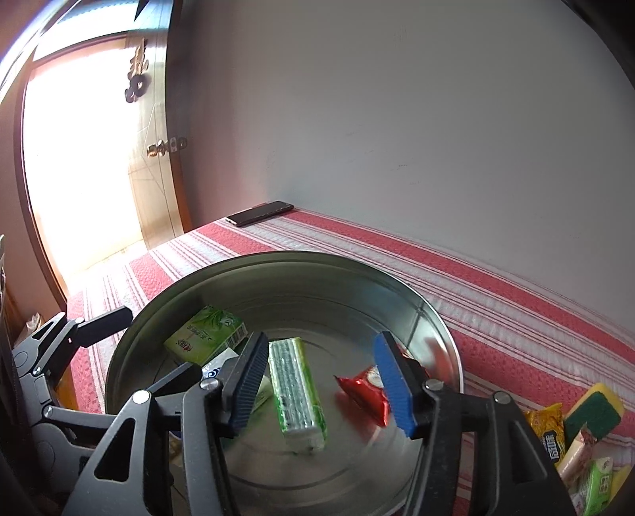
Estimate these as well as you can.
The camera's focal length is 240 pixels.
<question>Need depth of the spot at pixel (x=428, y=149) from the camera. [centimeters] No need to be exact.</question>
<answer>Around 36 cm</answer>
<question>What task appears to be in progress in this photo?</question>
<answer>The gripper appears to be moving small packaged items into or out of a round metal basin.</answer>
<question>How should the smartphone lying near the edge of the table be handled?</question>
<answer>Gently, without dropping it.</answer>
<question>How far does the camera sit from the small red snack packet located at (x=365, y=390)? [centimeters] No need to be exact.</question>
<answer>Around 16 cm</answer>
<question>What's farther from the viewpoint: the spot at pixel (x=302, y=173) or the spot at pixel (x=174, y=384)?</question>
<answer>The spot at pixel (x=302, y=173)</answer>
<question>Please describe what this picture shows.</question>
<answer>A black gripper with blue pads is held over a round metal basin containing several small packaged items, on a table with a red and white striped cloth near an open door.</answer>
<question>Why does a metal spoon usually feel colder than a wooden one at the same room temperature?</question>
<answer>Metal conducts heat away from the hand more quickly than wood does.</answer>
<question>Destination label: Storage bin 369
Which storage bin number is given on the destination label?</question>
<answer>The label gives storage bin number 369.</answer>
